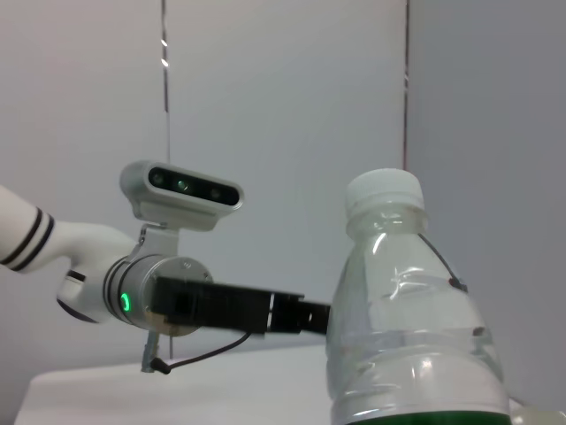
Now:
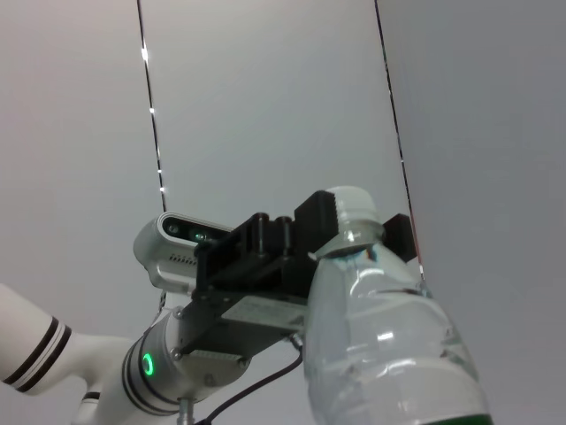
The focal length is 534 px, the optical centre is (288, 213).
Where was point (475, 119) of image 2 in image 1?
[482, 73]
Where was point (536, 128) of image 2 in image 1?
[535, 96]
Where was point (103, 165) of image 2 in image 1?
[110, 59]
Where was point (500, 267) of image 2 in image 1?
[473, 220]
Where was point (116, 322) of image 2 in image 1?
[110, 214]
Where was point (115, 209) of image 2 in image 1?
[119, 106]
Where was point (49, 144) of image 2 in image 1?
[60, 31]
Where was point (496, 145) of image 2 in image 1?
[495, 104]
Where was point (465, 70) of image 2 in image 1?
[483, 21]
